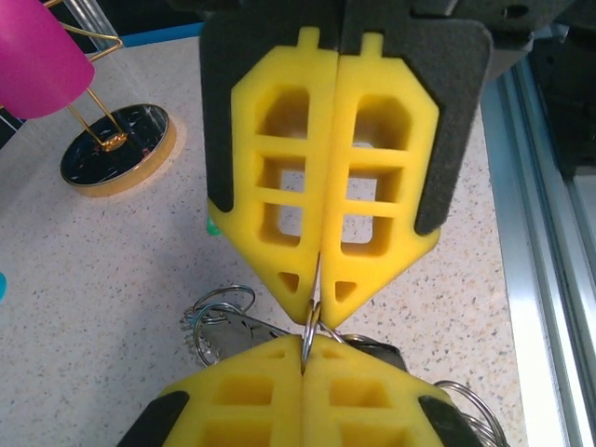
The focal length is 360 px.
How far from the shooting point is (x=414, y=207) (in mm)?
76

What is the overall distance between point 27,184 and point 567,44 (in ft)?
2.139

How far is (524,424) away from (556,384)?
34mm

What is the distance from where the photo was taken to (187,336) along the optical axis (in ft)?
1.005

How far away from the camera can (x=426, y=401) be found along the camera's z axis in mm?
62

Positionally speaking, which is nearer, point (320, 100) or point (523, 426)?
point (320, 100)

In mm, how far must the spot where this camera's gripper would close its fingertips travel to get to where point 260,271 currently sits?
26

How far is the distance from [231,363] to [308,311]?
22 mm

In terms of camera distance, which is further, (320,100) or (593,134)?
(593,134)

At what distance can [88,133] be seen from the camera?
1.630ft

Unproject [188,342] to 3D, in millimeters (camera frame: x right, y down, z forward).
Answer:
(-92, 100, 304)

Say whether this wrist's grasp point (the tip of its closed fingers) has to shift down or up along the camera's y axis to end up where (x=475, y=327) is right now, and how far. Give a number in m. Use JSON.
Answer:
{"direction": "down", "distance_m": 0.040}

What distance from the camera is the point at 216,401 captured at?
64 mm

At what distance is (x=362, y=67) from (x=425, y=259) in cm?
25.4

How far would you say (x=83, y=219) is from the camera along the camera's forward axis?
42.9cm

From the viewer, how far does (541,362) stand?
0.237 m

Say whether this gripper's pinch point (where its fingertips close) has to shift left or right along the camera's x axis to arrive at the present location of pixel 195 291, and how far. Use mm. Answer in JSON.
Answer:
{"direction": "left", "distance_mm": 96}

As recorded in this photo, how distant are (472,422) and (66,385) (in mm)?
320

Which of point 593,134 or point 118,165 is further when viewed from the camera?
point 118,165

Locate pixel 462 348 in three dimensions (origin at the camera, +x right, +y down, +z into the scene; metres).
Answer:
(0.115, 0.088, 0.252)

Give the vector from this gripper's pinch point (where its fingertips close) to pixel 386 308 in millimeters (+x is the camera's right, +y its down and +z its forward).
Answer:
(67, 32, 188)

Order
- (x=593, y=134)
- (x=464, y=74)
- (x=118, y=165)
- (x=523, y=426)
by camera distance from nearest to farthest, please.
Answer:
(x=464, y=74) → (x=523, y=426) → (x=593, y=134) → (x=118, y=165)

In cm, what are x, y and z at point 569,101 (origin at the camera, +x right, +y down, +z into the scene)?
(25.8, -11.6, 34.1)

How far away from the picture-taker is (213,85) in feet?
0.238

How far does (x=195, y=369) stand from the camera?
290 millimetres

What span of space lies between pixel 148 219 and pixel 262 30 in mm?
372

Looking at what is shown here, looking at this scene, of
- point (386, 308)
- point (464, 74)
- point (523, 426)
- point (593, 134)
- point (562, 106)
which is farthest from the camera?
point (562, 106)
